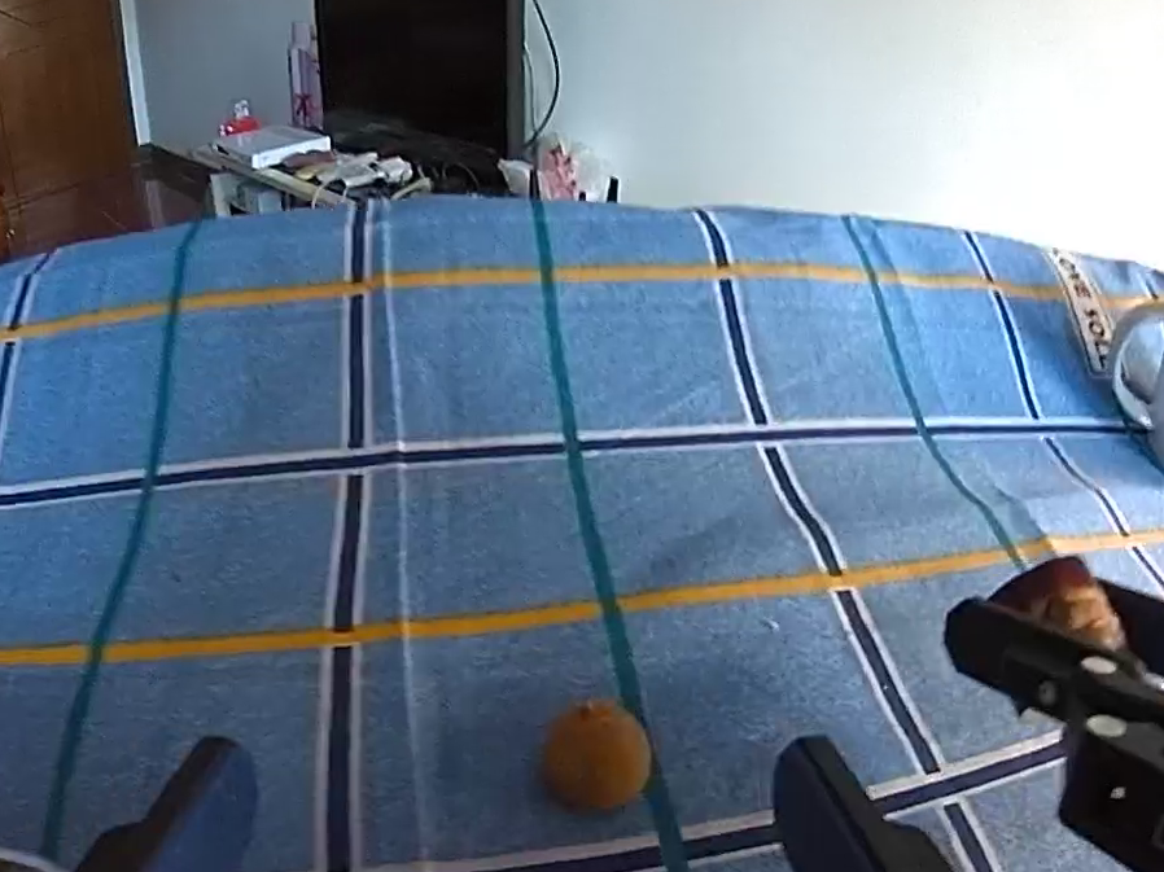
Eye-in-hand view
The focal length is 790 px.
Guess how far the blue checked cloth is from the lens. [centimeters] Round it. Somewhere near 27 centimeters.
Who is nearer to the camera, the small round brown fruit at (x=595, y=759) or the television? the small round brown fruit
Is the small round brown fruit at (x=595, y=759) small enough across to fit a 1.4 centimeters opening? (yes/no) No
